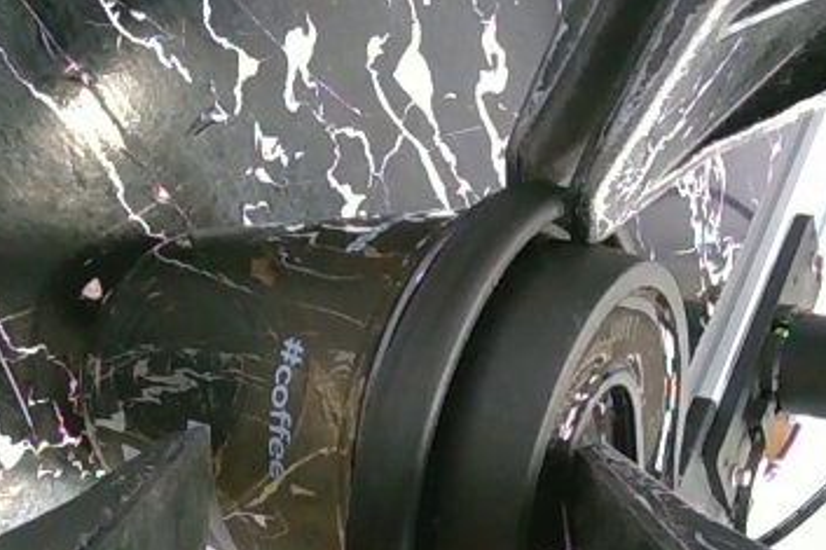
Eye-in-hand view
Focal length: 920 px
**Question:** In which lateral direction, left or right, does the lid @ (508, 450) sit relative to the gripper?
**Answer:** right

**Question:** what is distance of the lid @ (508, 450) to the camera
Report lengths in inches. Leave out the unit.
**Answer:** 4.8

